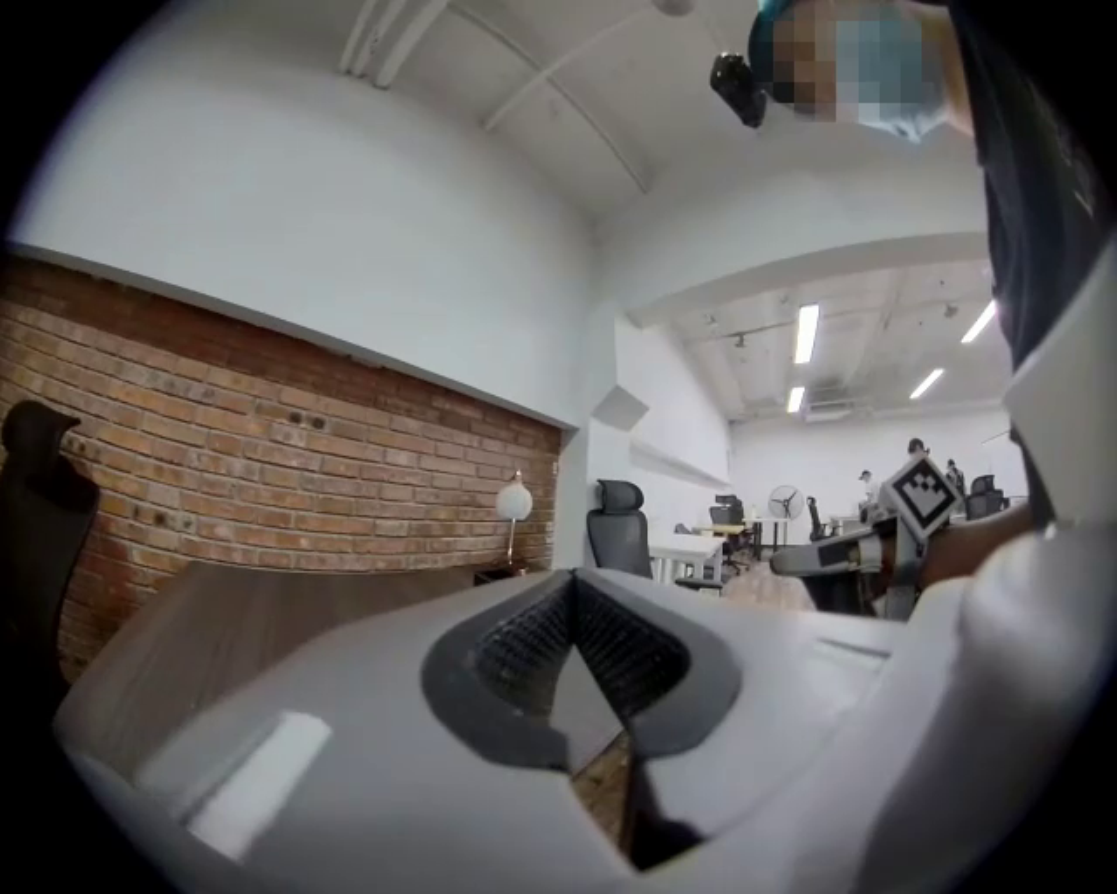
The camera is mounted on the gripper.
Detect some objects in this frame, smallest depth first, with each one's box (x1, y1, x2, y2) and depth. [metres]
1. white globe lamp: [496, 470, 532, 564]; 0.885 m
2. black office chair: [586, 480, 723, 590]; 1.166 m
3. white desk: [649, 534, 723, 583]; 1.642 m
4. black office chair: [709, 494, 754, 573]; 3.529 m
5. white electric fan: [768, 485, 805, 520]; 4.215 m

